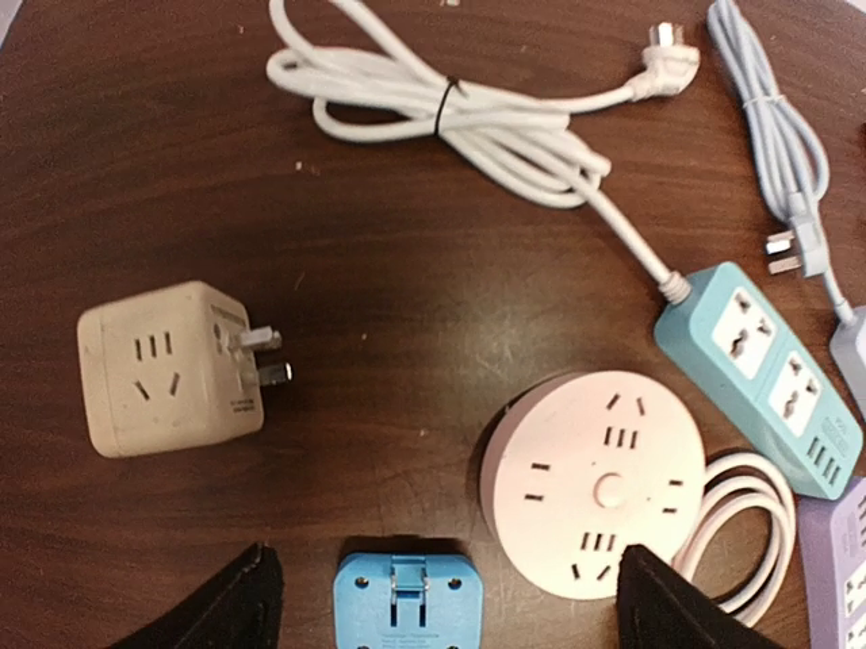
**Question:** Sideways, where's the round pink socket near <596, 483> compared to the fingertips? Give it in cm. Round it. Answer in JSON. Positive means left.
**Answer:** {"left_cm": -6}

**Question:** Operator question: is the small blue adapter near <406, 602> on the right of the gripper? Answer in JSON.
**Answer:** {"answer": false}

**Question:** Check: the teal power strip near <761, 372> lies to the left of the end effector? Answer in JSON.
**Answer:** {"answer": false}

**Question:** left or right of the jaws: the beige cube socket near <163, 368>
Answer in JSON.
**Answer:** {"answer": "left"}

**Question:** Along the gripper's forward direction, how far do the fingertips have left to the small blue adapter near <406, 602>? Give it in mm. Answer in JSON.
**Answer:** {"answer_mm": 48}

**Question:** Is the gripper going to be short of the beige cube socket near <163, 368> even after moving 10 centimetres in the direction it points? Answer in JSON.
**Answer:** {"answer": false}

